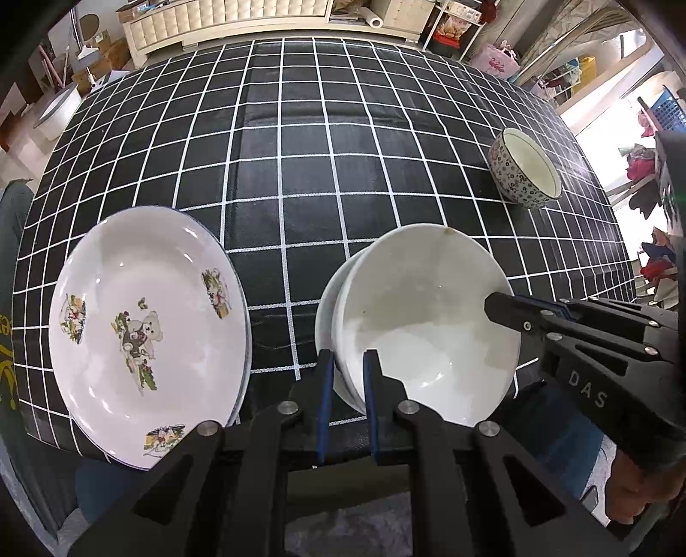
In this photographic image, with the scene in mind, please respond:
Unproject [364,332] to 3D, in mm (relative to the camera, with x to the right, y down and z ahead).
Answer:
(10, 28, 160)

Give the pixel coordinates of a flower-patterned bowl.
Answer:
(525,169)

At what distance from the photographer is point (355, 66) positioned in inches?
11.20

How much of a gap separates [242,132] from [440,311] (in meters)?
0.252

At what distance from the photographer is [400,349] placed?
0.536 feet

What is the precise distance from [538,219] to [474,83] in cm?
30.9

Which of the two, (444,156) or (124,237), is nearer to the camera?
(124,237)

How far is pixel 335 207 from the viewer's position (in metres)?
0.220

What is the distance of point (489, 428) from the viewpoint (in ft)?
0.208

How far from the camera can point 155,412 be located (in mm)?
132

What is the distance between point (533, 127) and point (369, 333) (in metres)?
0.535

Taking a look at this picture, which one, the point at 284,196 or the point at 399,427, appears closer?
the point at 399,427

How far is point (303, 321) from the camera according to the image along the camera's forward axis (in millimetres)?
193

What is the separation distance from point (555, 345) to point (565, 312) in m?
0.048

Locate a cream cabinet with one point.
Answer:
[266,21]

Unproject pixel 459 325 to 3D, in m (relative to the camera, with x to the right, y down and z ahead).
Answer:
(0.075, 0.025, 0.163)

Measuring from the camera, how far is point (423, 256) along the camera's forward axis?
149 millimetres

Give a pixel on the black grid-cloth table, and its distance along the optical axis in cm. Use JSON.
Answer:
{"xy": [299, 171], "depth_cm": 22.2}

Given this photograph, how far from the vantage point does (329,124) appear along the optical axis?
243mm
